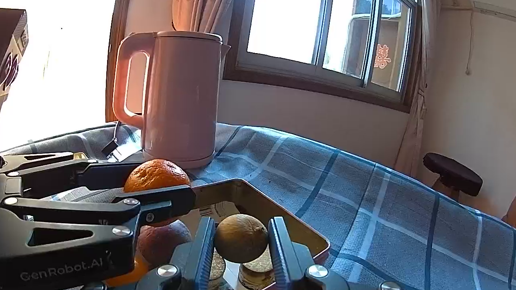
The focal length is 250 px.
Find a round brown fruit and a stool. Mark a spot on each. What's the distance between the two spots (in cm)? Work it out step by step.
Round brown fruit: at (242, 235), depth ≈ 11.2 cm
Stool: at (446, 165), depth ≈ 143.9 cm
Offset in the image plane ≈ 165.0 cm
Depth offset = 143.9 - 11.2 = 132.7 cm
Total distance = √(offset in the image plane² + depth offset²) = √(165.0² + 132.7²) = 211.7 cm
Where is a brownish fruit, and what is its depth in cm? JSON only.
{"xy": [157, 243], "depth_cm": 19.0}
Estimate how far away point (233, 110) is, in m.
1.23
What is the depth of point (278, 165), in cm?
42.0
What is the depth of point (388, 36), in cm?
163.4
